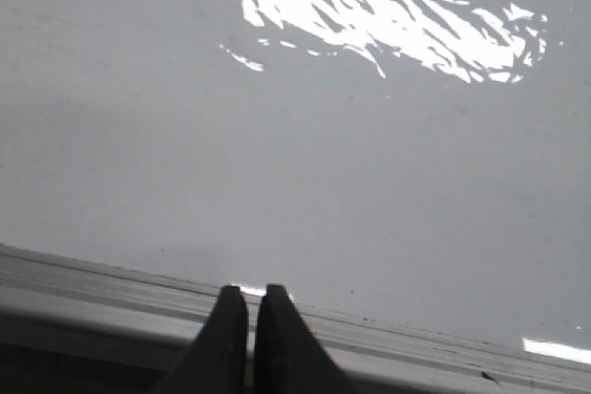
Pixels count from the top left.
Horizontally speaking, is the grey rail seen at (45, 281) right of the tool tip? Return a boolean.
false
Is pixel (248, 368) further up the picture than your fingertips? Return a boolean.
false
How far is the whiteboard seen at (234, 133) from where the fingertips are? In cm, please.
8 centimeters
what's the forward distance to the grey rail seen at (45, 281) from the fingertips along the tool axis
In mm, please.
46 millimeters
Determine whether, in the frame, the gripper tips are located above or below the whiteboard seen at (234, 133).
below
